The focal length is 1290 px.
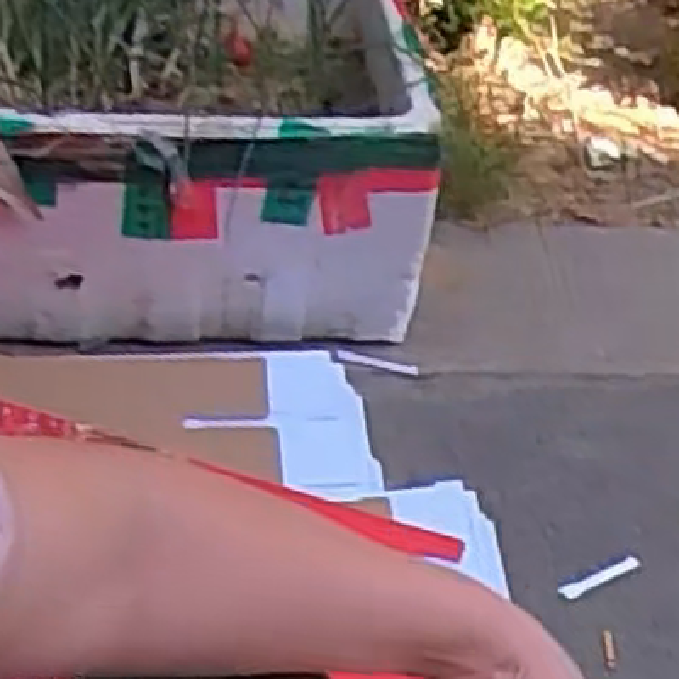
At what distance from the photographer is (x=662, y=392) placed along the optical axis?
1.570 metres

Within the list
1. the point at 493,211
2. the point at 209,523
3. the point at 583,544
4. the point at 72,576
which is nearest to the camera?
the point at 72,576

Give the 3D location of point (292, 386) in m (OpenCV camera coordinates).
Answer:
(-0.053, 0.054, 1.479)

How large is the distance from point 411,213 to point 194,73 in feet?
1.181

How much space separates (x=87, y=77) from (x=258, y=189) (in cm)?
33.8

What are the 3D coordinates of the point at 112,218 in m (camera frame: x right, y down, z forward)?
(-0.239, -0.127, 1.404)

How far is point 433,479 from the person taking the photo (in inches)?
54.29

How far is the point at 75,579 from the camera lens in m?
0.477

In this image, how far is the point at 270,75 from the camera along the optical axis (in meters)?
1.673

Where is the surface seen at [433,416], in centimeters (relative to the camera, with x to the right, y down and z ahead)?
(11.1, 9.1, 152.6)

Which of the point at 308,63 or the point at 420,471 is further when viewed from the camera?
the point at 308,63

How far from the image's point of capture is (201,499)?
1.734 ft

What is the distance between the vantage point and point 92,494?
1.577 feet

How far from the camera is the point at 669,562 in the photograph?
4.332ft

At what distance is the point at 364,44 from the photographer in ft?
5.395

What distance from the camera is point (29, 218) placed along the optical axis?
1.397 m

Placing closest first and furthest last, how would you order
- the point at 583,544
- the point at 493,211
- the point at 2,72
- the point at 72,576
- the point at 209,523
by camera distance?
the point at 72,576 < the point at 209,523 < the point at 583,544 < the point at 2,72 < the point at 493,211

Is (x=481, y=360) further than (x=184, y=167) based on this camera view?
Yes

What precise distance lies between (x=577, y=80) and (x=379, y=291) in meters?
0.769

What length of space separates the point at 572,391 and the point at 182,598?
1.094 m

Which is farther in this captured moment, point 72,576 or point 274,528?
point 274,528

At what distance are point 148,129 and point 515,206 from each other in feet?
1.996

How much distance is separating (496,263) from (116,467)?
1.279m
